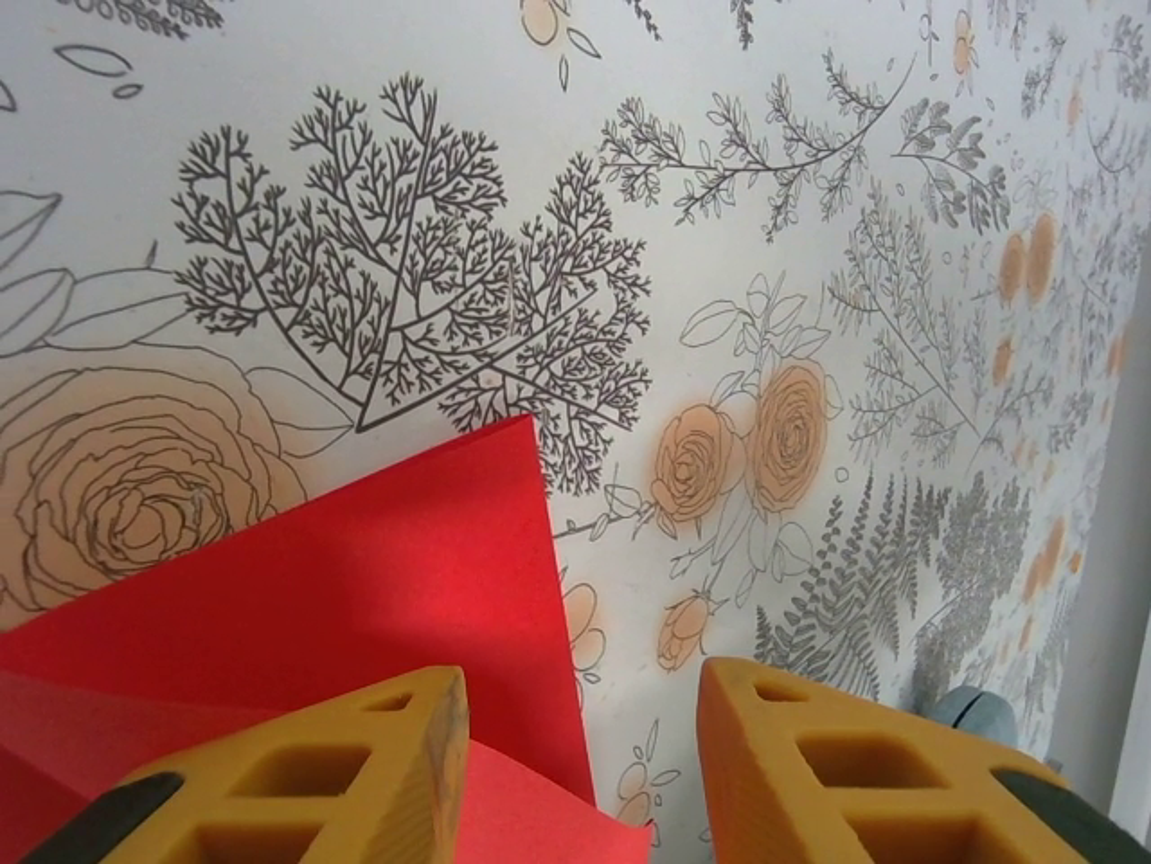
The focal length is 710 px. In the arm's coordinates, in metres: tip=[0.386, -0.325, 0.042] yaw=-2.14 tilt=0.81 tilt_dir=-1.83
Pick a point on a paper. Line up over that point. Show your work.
Paper: at (421, 566)
Going straight down, the gripper lands at: (457, 625)
Gap right in the picture ≈ -0.005 m
Gap up in the picture ≈ 0.012 m
Picture right, in the arm's axes = (cos(yaw), sin(yaw)) = (cos(-2.14), sin(-2.14)) = (-0.539, -0.842)
Picture up, in the arm's axes = (-sin(yaw), cos(yaw)) = (0.842, -0.539)
Move = gap right * picture right + gap up * picture up = -0.005 * (-0.539, -0.842) + 0.012 * (0.842, -0.539) = (0.013, -0.002) m
Target = tip + move = (0.386, -0.325) + (0.013, -0.002) = (0.399, -0.327) m
Length of the move = sqrt(0.013^2 + (-0.002)^2) = 0.013 m
Lined up to begin with (within 0.02 m)? 0.013 < 0.02, so yes
